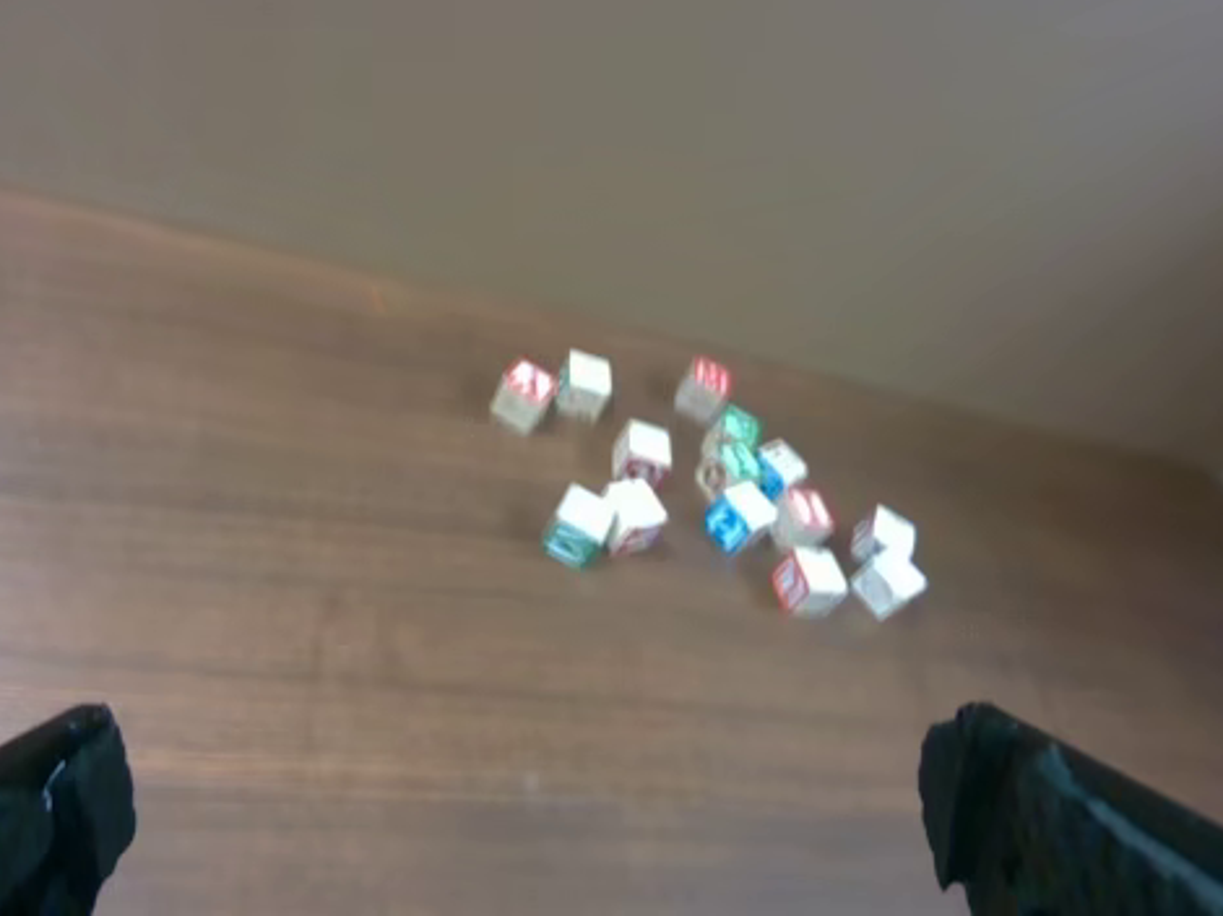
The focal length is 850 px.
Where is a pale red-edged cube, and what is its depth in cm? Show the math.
Location: (524, 396)
Opposite edges: (508, 424), (539, 367)
Size in the image = sqrt((539 - 508)^2 + (424 - 367)^2) = 65 px
Real size: about 4.3 cm
Depth = focal length * real size / size in the image = 850 * 4.3 / 65 = 56.2 cm
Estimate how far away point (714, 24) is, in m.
0.521
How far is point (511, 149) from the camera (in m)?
0.567
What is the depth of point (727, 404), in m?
0.667
